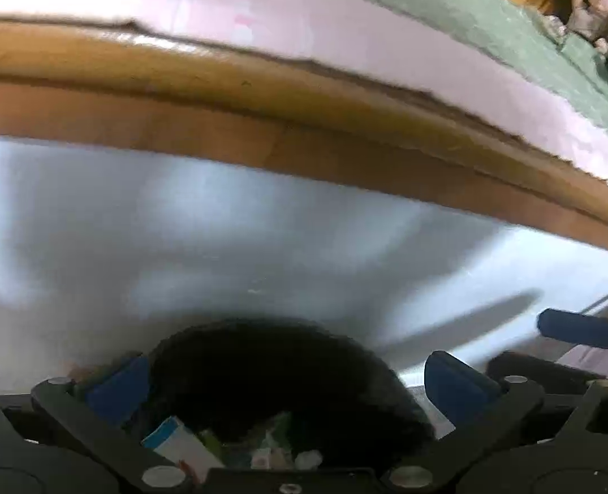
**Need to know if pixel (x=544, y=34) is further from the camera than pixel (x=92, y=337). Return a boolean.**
True

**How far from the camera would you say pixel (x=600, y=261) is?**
46.5 centimeters

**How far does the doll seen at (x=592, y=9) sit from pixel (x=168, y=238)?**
87.4 centimeters

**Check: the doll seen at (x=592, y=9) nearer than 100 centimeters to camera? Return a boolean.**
True

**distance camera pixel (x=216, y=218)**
24.6 centimeters

